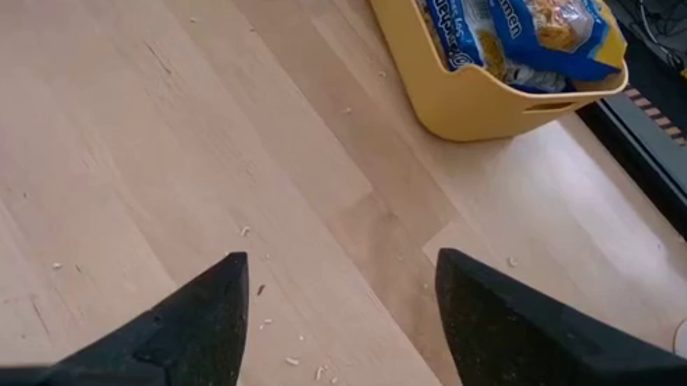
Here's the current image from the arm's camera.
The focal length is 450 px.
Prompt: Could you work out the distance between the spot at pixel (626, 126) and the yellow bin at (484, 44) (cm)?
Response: 21.1 cm

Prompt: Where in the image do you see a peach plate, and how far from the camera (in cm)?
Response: There isn't a peach plate in this view.

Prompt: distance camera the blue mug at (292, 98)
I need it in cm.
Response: The camera can't see the blue mug from here.

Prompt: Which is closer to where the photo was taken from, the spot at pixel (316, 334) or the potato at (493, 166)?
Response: The camera can't see the potato from here.

